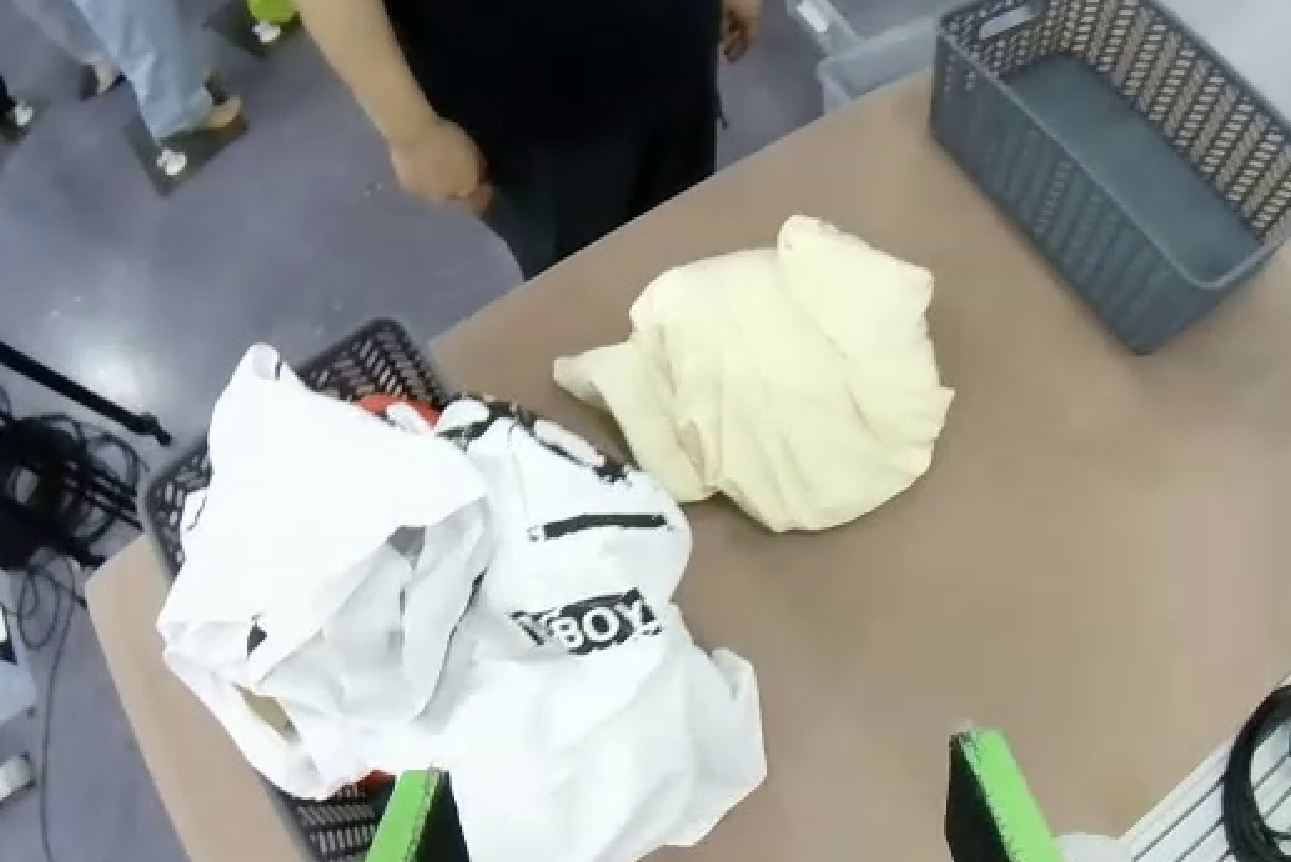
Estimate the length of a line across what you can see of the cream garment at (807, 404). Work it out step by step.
Physical span ≈ 21.0 cm
Edges: (692, 265), (885, 498)
Span in pixels = sqrt((885 - 692)^2 + (498 - 265)^2) = 303 px
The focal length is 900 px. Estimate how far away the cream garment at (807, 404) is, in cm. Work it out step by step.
Depth = focal length * physical span / span in pixels = 900 * 21.0 / 303 = 62.4 cm
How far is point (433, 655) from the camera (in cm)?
44.4
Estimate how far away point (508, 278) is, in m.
1.722
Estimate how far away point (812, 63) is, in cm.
185.0
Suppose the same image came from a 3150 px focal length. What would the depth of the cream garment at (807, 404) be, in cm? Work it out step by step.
Depth = focal length * physical span / span in pixels = 3150 * 21.0 / 303 = 218.3 cm
